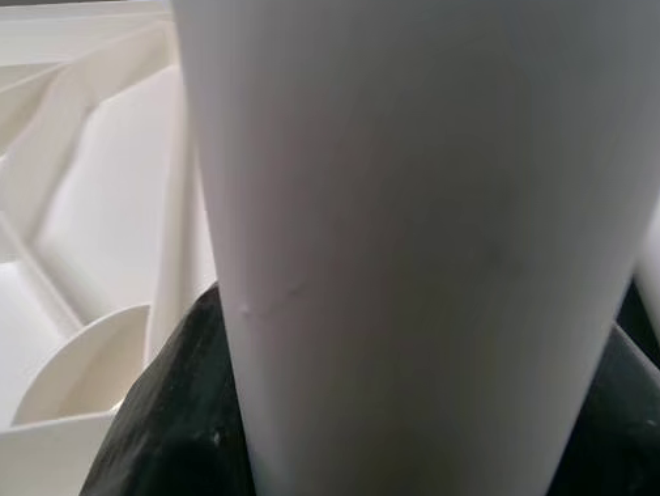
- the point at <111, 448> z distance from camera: 5.9 centimetres
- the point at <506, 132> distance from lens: 4.8 centimetres
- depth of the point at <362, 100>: 4.7 centimetres
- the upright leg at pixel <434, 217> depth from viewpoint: 5.2 centimetres
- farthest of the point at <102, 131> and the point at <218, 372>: the point at <102, 131>
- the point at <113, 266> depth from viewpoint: 18.2 centimetres
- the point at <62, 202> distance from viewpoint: 21.5 centimetres
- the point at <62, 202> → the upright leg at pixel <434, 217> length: 20.3 centimetres
